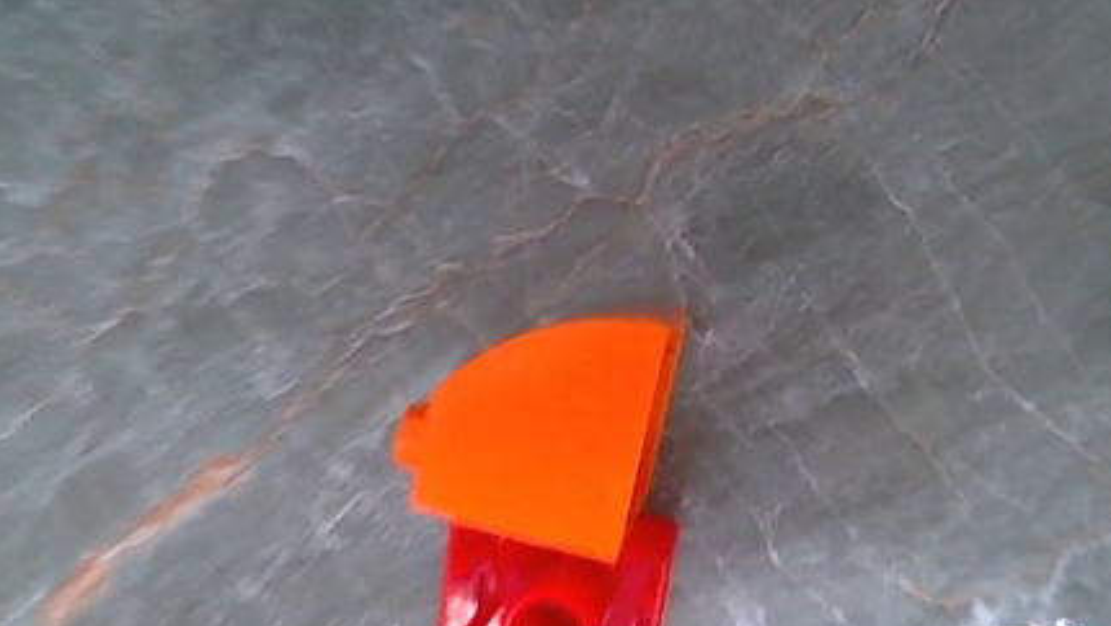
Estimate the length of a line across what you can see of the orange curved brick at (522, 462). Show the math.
Real span ≈ 2.9 cm
Edge pixels: (505, 537), (556, 324)
Span in the image = √((556 − 505)² + (537 − 324)²) = 219 px
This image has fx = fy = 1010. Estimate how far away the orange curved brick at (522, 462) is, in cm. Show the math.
Distance = focal length × real span / span in the image = 1010 × 2.9 / 219 = 13.4 cm
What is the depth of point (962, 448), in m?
0.151
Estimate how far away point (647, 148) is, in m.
0.153
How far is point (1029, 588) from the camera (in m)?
0.152
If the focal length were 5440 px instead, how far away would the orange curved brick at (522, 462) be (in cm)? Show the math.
Distance = focal length × real span / span in the image = 5440 × 2.9 / 219 = 72.0 cm
